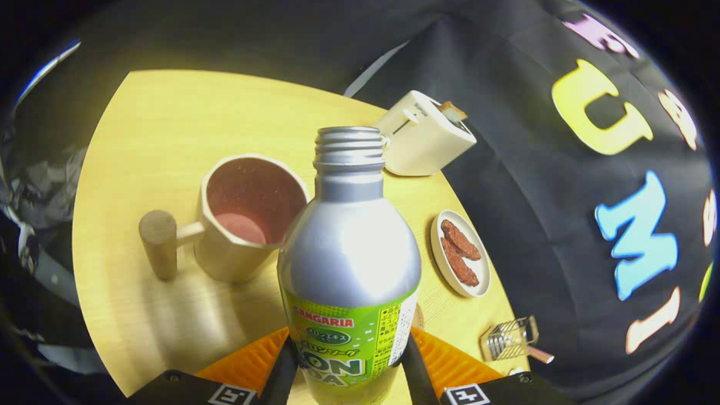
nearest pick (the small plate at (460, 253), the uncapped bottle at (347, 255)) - The uncapped bottle
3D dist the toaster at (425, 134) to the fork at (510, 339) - 47.3 centimetres
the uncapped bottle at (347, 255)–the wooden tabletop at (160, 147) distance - 35.9 centimetres
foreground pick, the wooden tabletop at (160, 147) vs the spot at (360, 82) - The wooden tabletop at (160, 147)
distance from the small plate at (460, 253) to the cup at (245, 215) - 40.1 centimetres
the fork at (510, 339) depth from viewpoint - 35.0 centimetres
